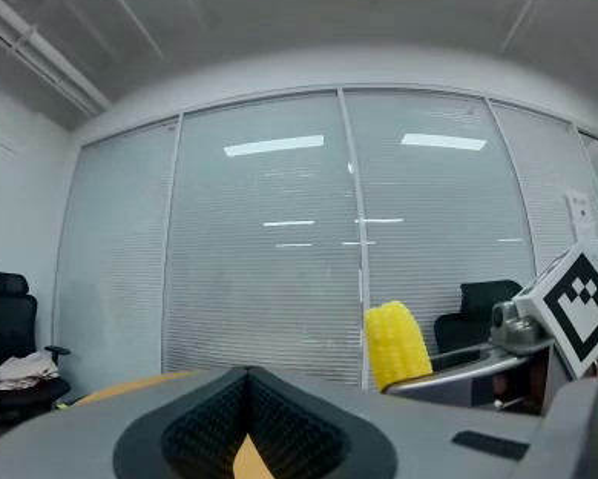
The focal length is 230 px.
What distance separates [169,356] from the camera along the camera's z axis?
3.397ft

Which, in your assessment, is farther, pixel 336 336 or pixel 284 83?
pixel 284 83

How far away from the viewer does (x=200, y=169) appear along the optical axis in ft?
4.22

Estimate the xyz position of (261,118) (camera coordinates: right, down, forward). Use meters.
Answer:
(-0.208, -0.752, 1.349)

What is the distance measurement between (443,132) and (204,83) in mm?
1632

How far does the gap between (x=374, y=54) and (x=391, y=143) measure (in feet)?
2.65

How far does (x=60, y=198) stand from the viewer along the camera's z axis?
4.293ft

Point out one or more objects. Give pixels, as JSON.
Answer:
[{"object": "corn cob", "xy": [399, 344]}]

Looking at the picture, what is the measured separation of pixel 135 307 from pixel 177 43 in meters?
2.35

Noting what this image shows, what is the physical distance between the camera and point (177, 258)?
1.16 metres

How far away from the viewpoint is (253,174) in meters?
1.26

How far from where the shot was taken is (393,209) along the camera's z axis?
117.8cm

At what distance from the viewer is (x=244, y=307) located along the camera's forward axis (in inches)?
42.96

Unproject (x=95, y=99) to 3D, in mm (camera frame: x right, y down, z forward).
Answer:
(-1643, -1267, 1333)

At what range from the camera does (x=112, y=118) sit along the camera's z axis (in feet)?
4.78

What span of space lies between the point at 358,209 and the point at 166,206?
3.577 ft

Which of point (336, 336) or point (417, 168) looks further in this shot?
point (417, 168)

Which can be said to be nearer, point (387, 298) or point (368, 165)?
point (387, 298)
